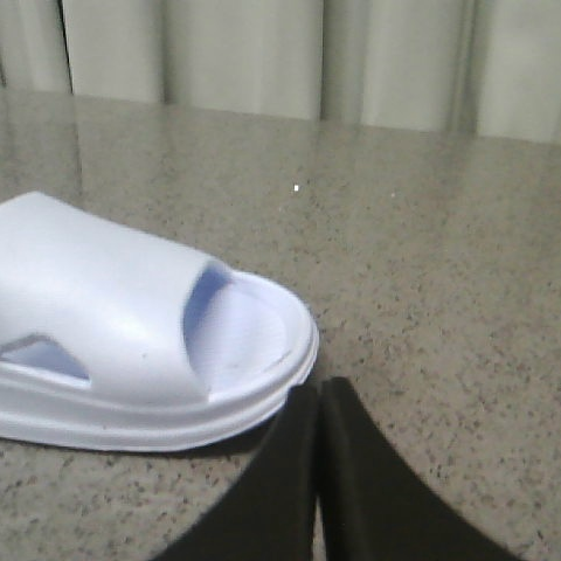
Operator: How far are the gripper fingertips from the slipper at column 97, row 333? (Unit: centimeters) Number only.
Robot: 10.1
